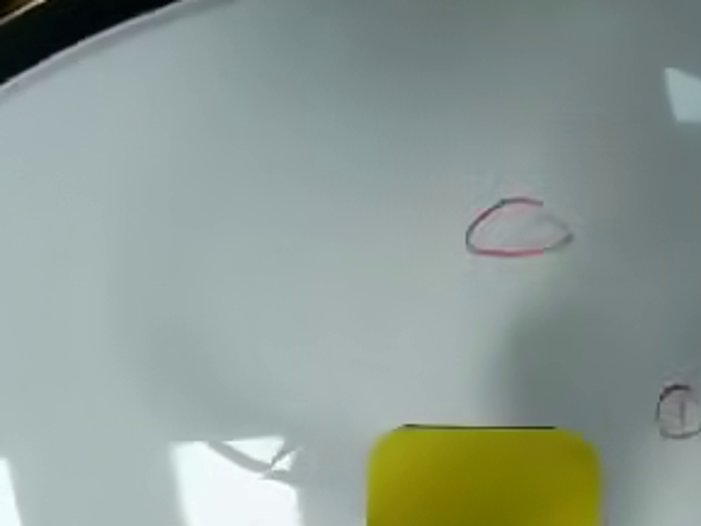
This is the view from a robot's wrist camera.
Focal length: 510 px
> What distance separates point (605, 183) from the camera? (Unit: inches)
7.9 inches
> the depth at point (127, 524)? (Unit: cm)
21.5 centimeters
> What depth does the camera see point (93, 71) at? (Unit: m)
0.260 meters
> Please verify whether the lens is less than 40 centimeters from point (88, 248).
yep
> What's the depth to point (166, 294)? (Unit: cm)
22.7 centimeters
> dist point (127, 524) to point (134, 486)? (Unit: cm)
2.2 centimeters
